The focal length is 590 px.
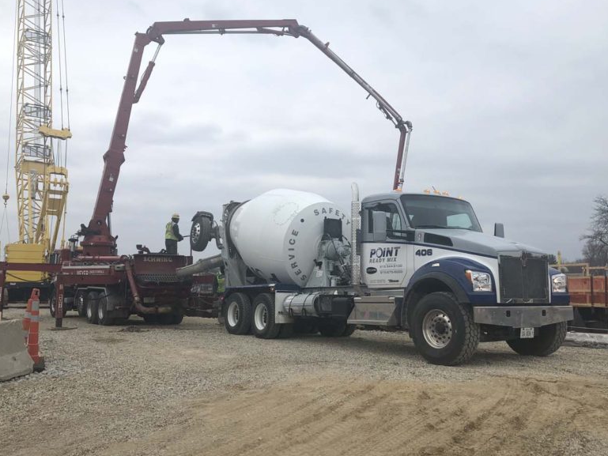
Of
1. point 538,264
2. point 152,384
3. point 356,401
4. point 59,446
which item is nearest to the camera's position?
point 59,446

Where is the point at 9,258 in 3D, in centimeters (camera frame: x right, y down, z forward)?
(-1447, 152, 2944)

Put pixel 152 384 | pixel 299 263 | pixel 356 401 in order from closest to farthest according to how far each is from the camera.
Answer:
pixel 356 401 → pixel 152 384 → pixel 299 263

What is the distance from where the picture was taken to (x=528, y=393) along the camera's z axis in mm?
6310

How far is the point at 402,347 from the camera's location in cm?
1171

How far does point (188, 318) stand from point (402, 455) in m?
17.3

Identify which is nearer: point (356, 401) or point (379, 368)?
point (356, 401)

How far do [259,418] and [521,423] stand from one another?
246 centimetres

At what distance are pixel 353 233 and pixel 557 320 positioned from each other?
3.88m

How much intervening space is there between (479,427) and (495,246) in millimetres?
4229

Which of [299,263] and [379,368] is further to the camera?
[299,263]

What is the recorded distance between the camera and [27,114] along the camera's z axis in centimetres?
4506

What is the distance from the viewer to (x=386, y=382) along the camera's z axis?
7.08 m

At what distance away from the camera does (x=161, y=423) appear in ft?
18.7

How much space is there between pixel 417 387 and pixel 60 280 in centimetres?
1306

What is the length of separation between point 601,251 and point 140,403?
42.4m

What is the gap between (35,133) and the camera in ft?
147

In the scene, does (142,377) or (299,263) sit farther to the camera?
(299,263)

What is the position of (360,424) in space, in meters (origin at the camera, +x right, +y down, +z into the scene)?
(0.53, 1.82, 5.39)

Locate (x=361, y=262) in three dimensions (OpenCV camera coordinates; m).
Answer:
(1.08, 0.65, 10.91)

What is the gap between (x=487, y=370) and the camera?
8.21 metres

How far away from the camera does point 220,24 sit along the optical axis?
60.4ft

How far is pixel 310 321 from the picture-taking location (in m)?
13.9
